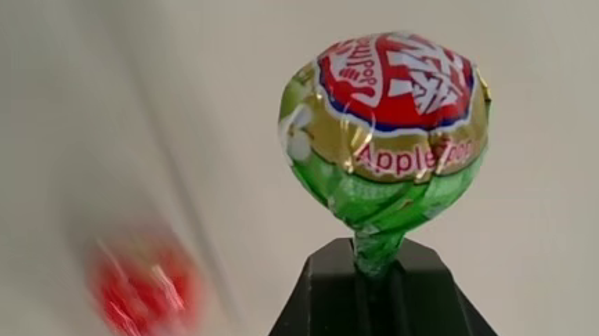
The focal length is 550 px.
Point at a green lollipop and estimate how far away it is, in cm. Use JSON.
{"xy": [386, 127], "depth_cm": 6.8}
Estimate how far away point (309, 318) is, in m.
0.072
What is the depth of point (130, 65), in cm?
15.2
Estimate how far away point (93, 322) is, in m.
0.140
